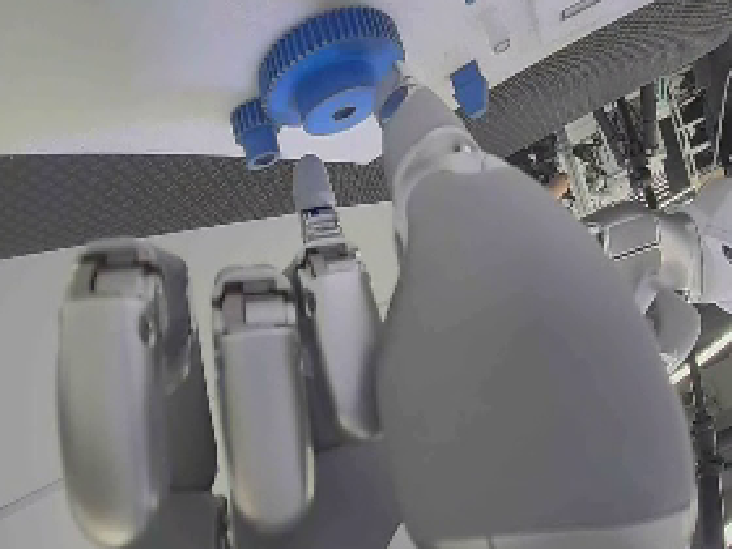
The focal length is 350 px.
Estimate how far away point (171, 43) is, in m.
0.09
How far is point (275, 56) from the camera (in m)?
0.12
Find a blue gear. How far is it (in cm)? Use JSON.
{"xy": [320, 77], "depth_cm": 12.7}
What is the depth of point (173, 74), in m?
0.10
